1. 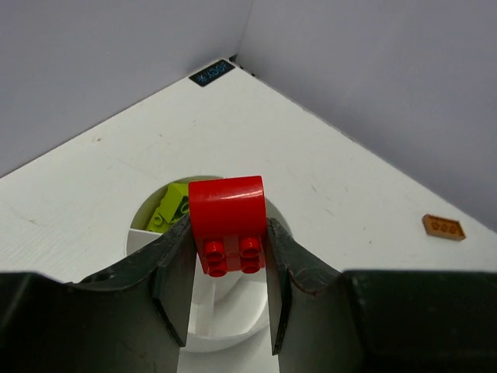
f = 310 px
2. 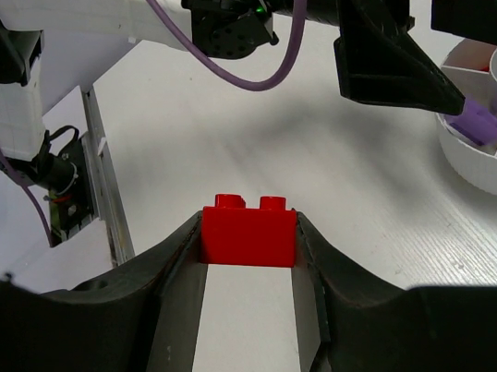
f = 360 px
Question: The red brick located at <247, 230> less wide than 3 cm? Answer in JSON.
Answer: {"value": true}

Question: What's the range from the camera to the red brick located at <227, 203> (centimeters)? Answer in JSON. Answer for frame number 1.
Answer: {"value_cm": 12.5}

